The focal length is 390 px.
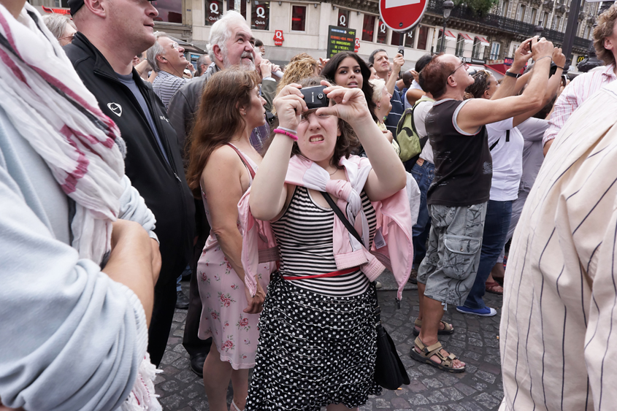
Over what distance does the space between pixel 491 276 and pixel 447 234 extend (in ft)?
6.56

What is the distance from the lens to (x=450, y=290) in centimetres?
322

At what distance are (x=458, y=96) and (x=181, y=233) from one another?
2.49 meters

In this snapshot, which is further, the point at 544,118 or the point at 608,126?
the point at 544,118

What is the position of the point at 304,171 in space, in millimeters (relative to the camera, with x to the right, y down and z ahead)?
(-17, -161, 1872)

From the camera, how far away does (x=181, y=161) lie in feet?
7.26

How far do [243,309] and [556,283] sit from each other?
5.71 ft

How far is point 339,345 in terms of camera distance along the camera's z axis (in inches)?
72.7

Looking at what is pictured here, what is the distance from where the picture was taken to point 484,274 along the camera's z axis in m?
3.97

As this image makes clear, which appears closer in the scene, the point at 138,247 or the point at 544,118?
the point at 138,247

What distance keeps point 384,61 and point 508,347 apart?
18.9ft

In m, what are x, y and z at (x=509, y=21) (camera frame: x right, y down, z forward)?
(18.68, -17.12, 36.44)

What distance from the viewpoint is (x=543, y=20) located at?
40.2 m

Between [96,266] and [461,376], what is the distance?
307 centimetres

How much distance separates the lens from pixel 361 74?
145 inches

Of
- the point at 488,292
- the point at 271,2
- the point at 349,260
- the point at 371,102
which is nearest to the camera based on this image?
the point at 349,260

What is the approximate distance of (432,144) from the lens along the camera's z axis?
3.30 meters

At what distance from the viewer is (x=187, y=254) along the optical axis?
2.09 meters

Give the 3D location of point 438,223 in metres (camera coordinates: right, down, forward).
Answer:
(1.11, 0.15, 3.33)

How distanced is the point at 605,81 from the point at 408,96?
318 cm

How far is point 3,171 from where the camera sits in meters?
0.56

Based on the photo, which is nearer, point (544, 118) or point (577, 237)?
point (577, 237)

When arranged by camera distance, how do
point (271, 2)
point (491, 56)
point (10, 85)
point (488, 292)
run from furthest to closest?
1. point (491, 56)
2. point (271, 2)
3. point (488, 292)
4. point (10, 85)
